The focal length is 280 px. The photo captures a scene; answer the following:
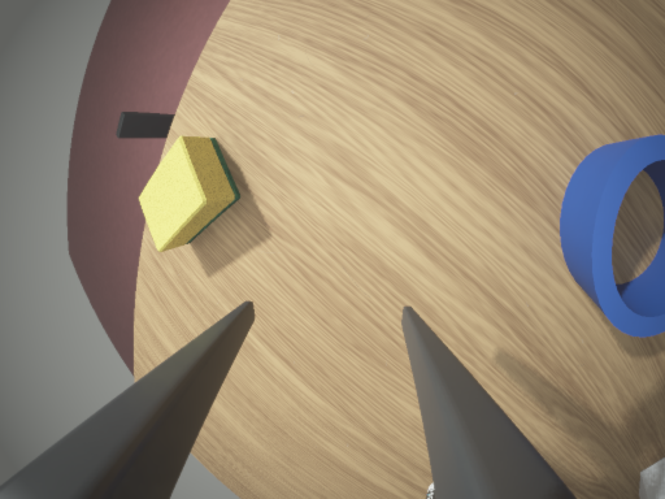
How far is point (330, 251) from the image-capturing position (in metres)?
0.20

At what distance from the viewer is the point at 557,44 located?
0.10m

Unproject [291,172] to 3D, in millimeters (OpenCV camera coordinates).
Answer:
(-29, -55, 194)

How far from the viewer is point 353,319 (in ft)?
0.66

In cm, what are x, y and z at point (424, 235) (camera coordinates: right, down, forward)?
(5.6, -0.8, 16.5)

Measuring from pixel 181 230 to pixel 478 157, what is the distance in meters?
0.23

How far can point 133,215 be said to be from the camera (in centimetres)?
192.9

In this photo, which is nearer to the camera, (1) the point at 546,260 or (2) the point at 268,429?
(1) the point at 546,260

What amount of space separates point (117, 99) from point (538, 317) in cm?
300.9

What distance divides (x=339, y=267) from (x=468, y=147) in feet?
0.38

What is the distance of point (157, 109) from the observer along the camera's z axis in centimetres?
151.2

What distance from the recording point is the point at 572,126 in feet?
0.35

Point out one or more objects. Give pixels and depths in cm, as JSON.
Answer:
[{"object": "sponge", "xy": [187, 191], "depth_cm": 19.2}]

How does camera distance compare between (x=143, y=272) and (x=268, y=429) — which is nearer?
(x=268, y=429)

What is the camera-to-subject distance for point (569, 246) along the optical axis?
0.11m

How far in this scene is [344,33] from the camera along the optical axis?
0.15m

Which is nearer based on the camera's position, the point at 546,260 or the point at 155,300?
the point at 546,260

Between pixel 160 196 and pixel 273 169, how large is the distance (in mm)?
108
